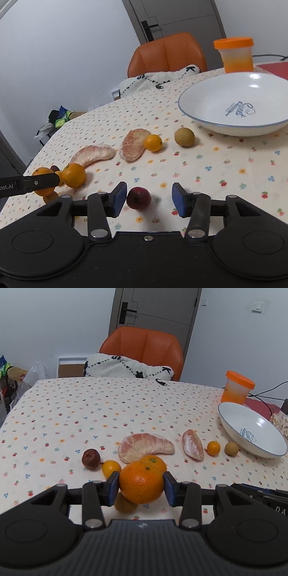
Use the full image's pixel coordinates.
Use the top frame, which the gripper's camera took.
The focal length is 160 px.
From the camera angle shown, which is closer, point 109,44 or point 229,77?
point 229,77

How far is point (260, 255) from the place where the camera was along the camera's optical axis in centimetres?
3.5

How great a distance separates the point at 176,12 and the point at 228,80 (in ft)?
4.801

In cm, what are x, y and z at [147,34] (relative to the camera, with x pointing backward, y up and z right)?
(-134.3, 105.2, 3.0)

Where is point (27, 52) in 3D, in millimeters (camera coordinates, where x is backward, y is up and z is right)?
(-1392, 1097, -1412)

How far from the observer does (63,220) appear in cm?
6.3

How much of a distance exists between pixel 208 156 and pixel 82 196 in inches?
6.81

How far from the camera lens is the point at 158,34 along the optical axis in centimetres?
133.9

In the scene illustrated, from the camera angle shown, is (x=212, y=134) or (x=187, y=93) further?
(x=187, y=93)

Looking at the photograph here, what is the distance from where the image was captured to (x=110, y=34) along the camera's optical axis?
1.357 meters

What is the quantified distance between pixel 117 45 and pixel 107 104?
122.9 centimetres

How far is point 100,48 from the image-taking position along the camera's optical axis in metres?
1.439

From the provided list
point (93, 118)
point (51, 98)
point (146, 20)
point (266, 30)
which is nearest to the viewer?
point (93, 118)

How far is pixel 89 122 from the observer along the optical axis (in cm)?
45.6

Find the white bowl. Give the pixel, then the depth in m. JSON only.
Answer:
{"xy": [199, 98], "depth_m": 0.274}

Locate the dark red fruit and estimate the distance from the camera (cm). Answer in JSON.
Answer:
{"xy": [138, 198], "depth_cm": 13.2}

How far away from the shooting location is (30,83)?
5.331ft

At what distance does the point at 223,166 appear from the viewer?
16.5 centimetres

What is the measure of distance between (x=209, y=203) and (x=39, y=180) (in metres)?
0.159
